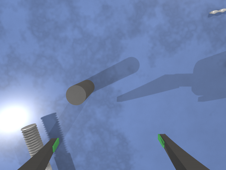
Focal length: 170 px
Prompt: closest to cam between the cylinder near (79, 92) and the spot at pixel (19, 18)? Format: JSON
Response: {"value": "cylinder near (79, 92)"}

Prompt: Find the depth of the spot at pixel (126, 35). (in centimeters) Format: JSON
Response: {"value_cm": 23.1}

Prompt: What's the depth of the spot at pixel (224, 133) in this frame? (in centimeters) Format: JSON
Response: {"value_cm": 24.3}

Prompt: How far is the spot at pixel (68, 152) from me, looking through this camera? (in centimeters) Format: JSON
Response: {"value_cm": 25.1}

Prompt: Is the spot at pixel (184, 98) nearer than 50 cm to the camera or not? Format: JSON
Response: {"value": true}

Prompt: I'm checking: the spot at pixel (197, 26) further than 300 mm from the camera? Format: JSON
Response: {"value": false}

